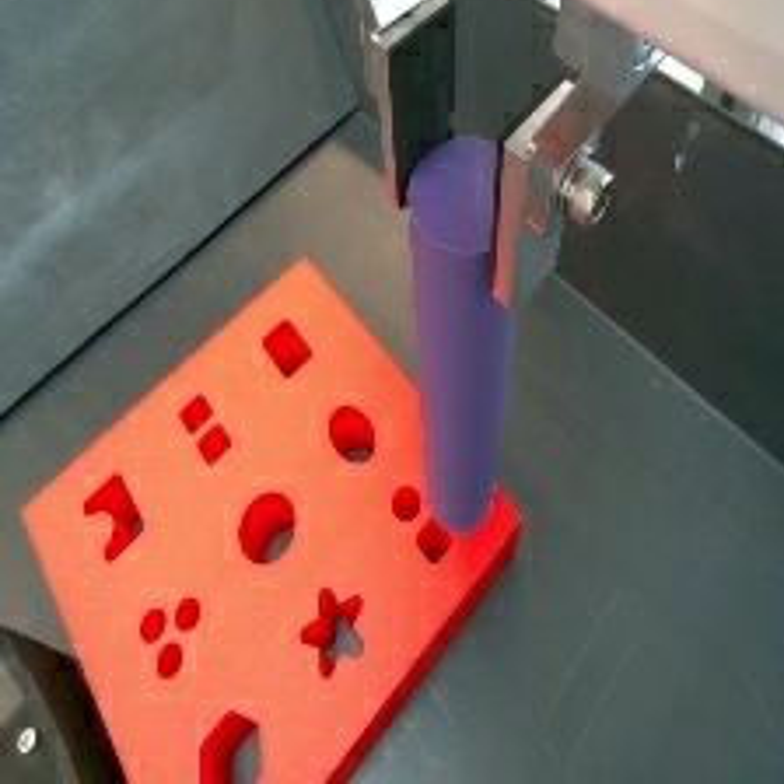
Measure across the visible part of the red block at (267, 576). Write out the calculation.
Physical size ~ 23.2 cm
Edges: (123, 413), (389, 715)
Size in pixels = sqrt((389 - 123)**2 + (715 - 413)**2) = 402 px
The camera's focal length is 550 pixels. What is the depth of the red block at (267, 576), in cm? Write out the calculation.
Depth = focal length * physical size / size in pixels = 550 * 23.2 / 402 = 31.7 cm
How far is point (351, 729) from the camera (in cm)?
28.7
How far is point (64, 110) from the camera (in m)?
0.449
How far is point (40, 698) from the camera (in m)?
0.290
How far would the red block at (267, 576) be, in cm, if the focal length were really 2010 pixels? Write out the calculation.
Depth = focal length * physical size / size in pixels = 2010 * 23.2 / 402 = 116.0 cm
